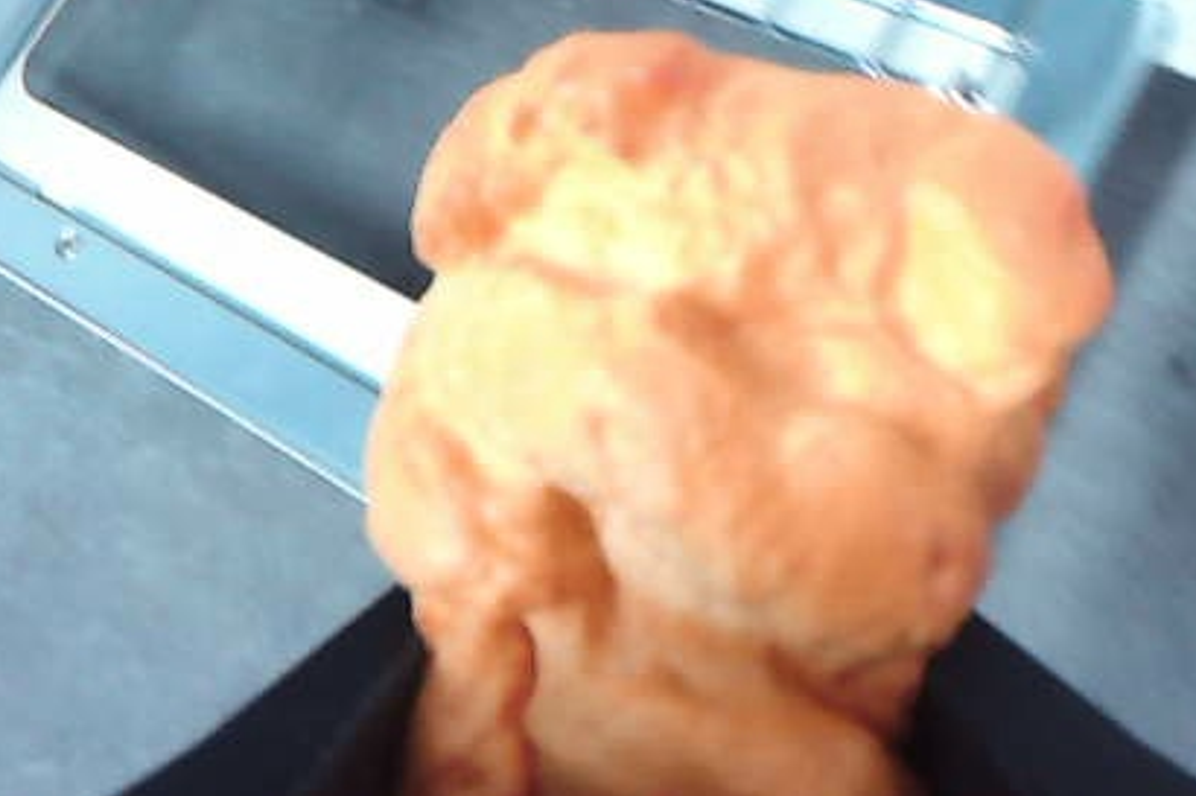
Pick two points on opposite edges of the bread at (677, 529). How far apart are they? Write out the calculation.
Actual size ≈ 4.2 cm
Edges: (368, 462), (975, 595)
Apparent size = √((975 − 368)² + (595 − 462)²) = 621 px
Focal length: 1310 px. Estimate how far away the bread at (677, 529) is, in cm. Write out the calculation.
Distance from the camera = focal length × actual size / apparent size = 1310 × 4.2 / 621 = 8.9 cm
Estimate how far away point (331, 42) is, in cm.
37.8
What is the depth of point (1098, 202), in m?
0.30
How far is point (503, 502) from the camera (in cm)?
8.7
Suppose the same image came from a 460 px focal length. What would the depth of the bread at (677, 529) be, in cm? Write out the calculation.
Distance from the camera = focal length × actual size / apparent size = 460 × 4.2 / 621 = 3.1 cm
